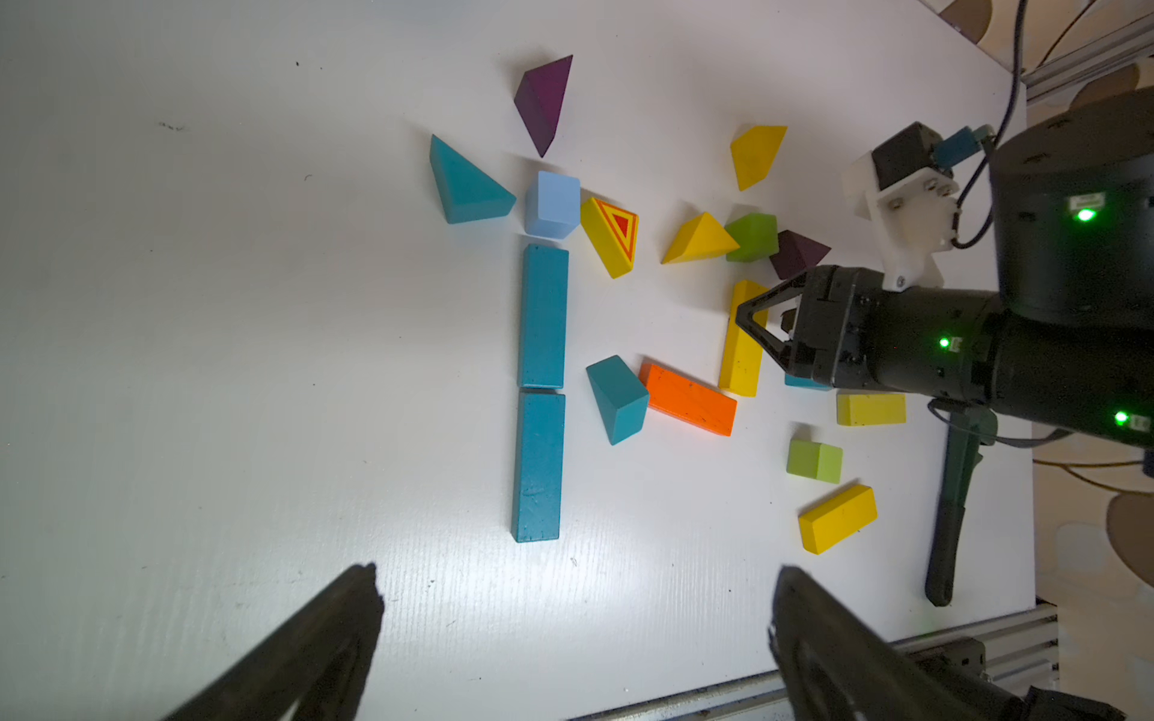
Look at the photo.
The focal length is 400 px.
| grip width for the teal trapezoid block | 36 millimeters. |
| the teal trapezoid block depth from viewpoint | 280 millimeters. |
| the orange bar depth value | 314 millimeters. |
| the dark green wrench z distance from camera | 452 millimeters. |
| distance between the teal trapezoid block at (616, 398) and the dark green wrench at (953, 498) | 450 millimeters. |
